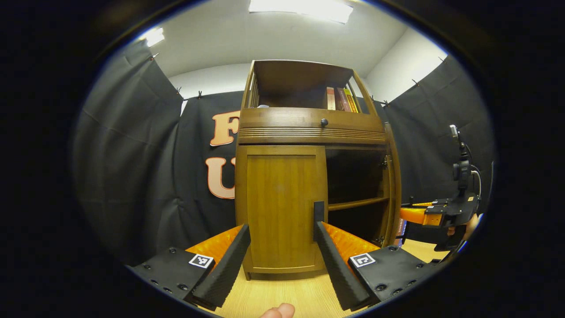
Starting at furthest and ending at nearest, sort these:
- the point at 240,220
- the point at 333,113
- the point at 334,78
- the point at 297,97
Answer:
the point at 297,97 → the point at 334,78 → the point at 333,113 → the point at 240,220

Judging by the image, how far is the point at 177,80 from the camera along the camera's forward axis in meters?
1.732

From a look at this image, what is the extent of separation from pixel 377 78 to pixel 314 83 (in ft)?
6.219

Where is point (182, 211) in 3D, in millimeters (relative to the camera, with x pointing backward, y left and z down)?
(-753, 699, 398)

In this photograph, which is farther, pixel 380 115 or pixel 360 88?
pixel 380 115

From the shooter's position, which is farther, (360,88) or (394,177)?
(360,88)

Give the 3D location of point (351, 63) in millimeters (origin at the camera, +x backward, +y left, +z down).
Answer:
(-1628, -1186, -1890)

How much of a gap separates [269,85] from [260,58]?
1.735 metres

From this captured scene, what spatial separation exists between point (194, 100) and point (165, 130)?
1.612 ft

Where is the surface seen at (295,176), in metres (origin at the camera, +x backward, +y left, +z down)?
(-0.416, -0.043, 0.052)

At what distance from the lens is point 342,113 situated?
47.6 centimetres

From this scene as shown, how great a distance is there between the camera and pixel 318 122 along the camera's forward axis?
0.459 metres

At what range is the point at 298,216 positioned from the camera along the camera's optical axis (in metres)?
0.392

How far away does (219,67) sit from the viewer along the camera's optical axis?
5.890 ft

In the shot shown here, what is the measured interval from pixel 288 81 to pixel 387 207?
93.0 centimetres

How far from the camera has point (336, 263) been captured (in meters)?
0.068

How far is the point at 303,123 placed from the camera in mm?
456

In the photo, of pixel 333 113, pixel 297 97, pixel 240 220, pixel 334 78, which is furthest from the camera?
pixel 297 97

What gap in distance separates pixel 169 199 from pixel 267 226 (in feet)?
2.517

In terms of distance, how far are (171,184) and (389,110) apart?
2.073 metres

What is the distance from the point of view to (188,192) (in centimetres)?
83.6

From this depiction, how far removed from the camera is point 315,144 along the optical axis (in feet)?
1.452
